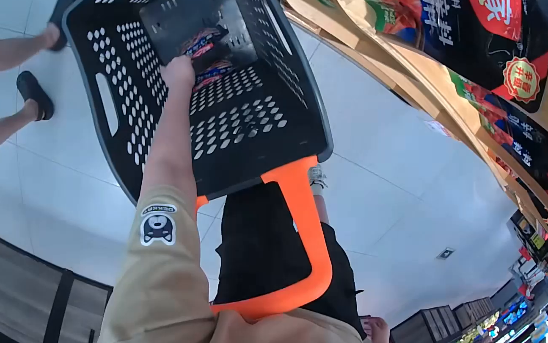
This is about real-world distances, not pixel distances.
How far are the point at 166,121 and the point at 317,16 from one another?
437 millimetres

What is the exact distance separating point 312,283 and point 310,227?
82 millimetres

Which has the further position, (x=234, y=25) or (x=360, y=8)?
(x=234, y=25)

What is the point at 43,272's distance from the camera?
1509mm

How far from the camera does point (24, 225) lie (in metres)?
1.280

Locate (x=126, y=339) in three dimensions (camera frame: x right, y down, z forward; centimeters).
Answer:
(-9.7, 11.5, 12.7)

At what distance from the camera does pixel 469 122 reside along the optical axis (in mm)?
422

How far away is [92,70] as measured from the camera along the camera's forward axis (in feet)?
1.260

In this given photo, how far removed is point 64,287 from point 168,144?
2017 millimetres

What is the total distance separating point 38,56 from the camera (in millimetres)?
680

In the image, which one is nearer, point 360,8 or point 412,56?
point 360,8

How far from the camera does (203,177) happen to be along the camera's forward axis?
49.4cm

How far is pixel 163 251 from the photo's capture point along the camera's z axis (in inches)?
8.19

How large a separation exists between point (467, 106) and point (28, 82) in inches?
59.66

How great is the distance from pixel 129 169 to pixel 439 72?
595 millimetres

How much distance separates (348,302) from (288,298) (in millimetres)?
343

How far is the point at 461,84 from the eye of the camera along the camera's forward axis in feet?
1.114

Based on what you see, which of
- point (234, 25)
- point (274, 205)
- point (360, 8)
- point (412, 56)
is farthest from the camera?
point (234, 25)

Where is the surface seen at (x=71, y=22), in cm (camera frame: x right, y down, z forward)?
(-37.2, -28.3, 31.4)

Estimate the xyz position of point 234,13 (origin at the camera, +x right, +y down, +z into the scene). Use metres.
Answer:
(-0.121, -0.523, 0.739)

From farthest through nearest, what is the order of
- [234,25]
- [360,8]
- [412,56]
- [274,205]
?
[234,25] → [274,205] → [412,56] → [360,8]

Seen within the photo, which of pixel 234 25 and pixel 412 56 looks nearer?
pixel 412 56

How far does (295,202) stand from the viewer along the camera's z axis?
0.400 m
